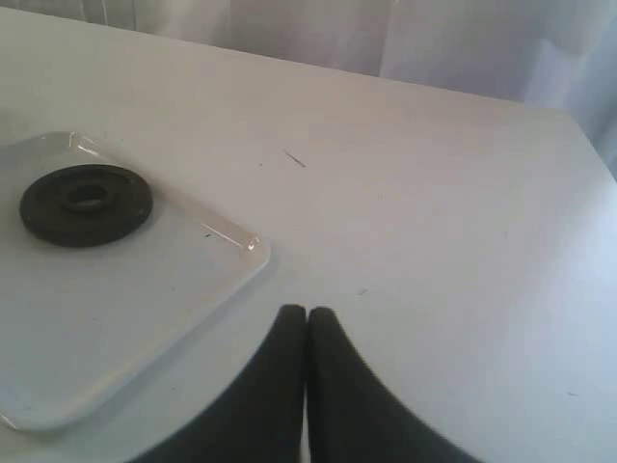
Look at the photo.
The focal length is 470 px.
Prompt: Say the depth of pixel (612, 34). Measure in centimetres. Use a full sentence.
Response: The z-distance from the camera to pixel (612, 34) is 60.3 centimetres.

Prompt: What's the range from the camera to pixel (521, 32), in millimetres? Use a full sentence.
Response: Looking through the camera, pixel (521, 32) is about 646 millimetres away.

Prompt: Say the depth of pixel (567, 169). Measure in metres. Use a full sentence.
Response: Along the camera's viewing axis, pixel (567, 169) is 0.535 metres out.

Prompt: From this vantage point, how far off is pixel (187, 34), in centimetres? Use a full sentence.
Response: Measured from the camera, pixel (187, 34) is 77.8 centimetres away.

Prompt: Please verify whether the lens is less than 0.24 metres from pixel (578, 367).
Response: Nope.

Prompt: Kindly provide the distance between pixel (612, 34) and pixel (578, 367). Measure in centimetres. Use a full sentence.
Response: The estimated distance from pixel (578, 367) to pixel (612, 34) is 47.8 centimetres.

